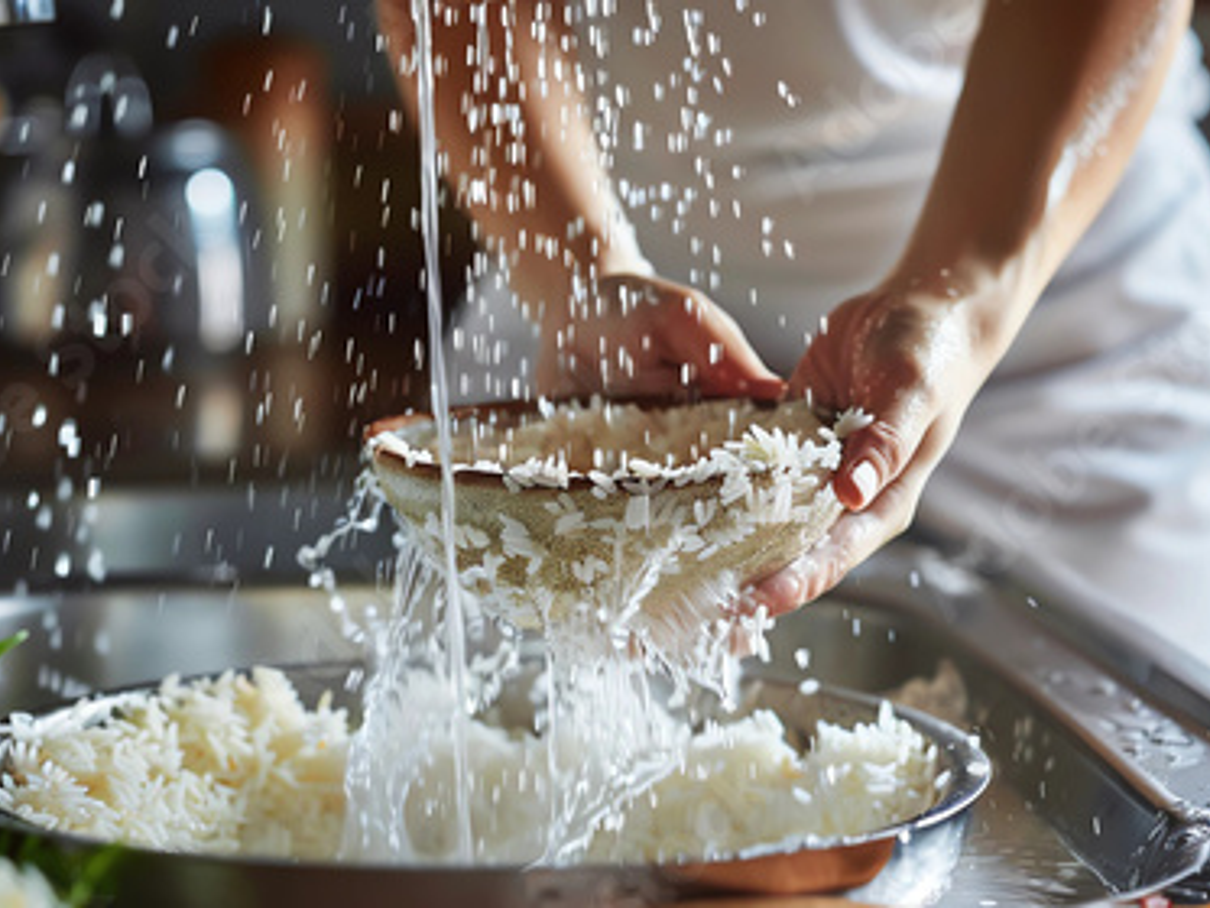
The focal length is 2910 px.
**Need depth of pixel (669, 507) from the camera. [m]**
1.060

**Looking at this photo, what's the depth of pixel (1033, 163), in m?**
1.353

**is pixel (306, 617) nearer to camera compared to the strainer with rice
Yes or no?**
no

